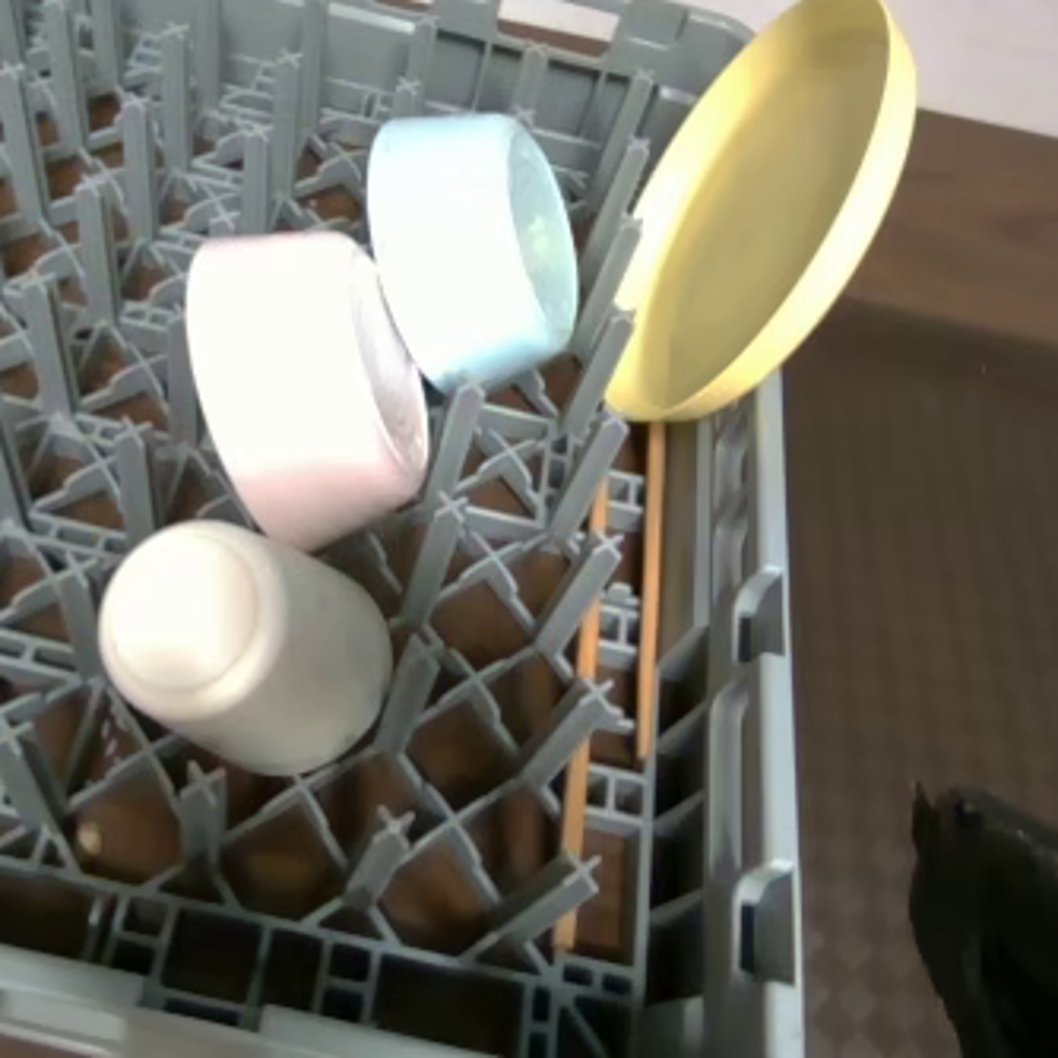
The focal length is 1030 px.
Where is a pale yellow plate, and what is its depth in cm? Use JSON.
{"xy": [771, 185], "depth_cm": 43.1}
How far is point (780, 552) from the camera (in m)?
0.339
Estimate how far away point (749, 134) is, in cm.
45.7
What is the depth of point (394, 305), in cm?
38.0
